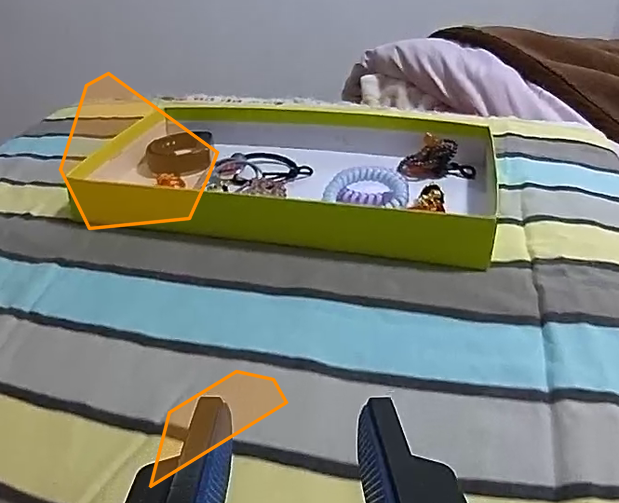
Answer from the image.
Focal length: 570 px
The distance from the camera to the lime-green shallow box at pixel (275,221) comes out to 33.1 cm.
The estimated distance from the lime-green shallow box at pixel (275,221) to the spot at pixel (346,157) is 14.0 cm.
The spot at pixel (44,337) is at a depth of 27.4 cm.
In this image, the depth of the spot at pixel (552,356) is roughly 25.1 cm.
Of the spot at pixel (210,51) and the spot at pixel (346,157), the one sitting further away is the spot at pixel (210,51).
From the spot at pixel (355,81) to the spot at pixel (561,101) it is 34.8 cm.
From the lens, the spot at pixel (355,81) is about 88.9 cm away.
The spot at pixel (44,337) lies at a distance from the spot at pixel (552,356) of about 25.5 cm.
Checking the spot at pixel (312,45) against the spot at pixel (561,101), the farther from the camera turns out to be the spot at pixel (312,45).
